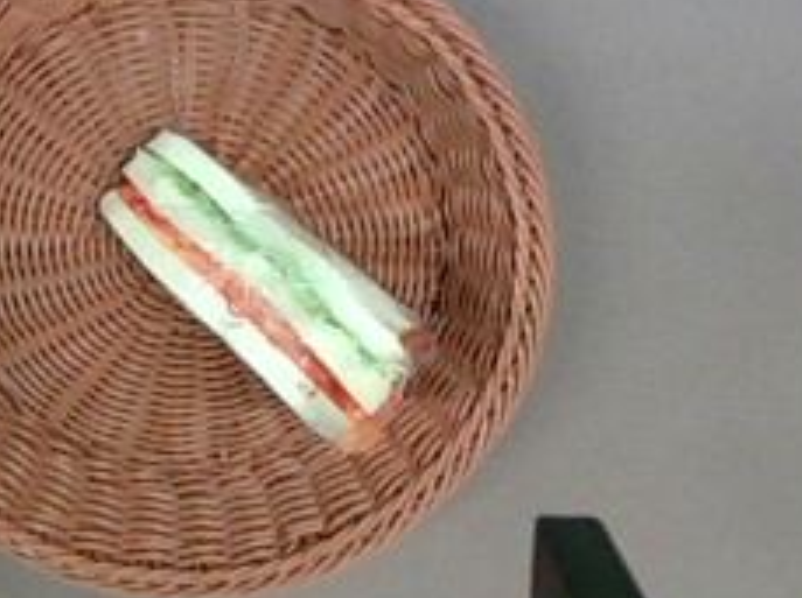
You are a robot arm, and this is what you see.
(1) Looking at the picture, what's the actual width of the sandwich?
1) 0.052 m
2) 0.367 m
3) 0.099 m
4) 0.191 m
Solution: 1) 0.052 m
